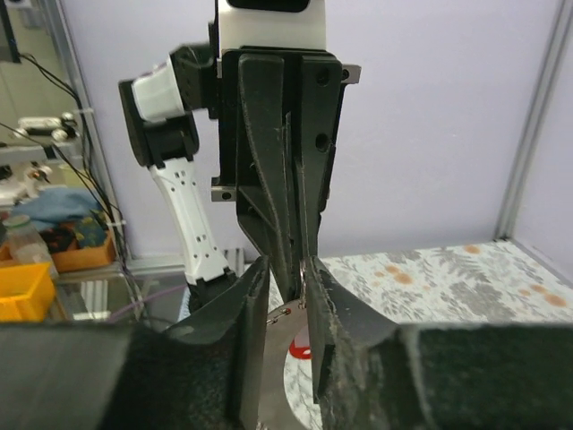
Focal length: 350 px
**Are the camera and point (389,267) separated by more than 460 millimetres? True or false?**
true

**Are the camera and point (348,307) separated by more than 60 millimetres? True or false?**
true

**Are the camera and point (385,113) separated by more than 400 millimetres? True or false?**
true

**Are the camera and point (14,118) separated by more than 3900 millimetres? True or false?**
false

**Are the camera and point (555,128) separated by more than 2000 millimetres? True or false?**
false

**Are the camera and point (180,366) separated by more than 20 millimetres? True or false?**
true

